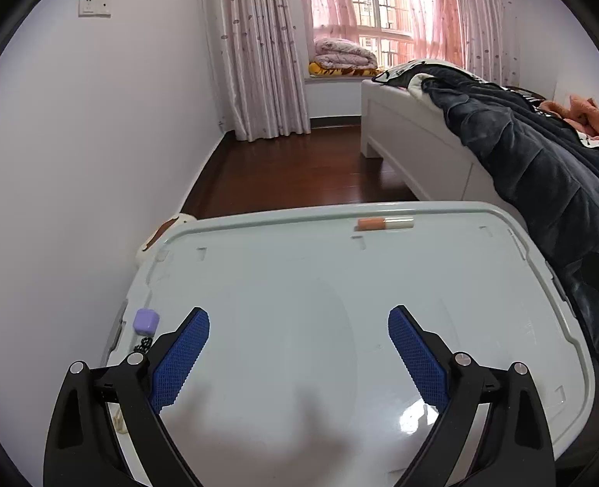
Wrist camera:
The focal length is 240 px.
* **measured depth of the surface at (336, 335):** 22.6 centimeters
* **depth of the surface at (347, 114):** 172.7 centimeters
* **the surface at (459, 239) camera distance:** 29.7 centimeters
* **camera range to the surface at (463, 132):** 40.3 centimeters
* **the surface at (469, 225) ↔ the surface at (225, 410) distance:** 41.8 centimeters
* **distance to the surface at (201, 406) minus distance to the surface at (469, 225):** -14.0 centimeters
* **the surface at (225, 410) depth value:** 17.4 centimeters
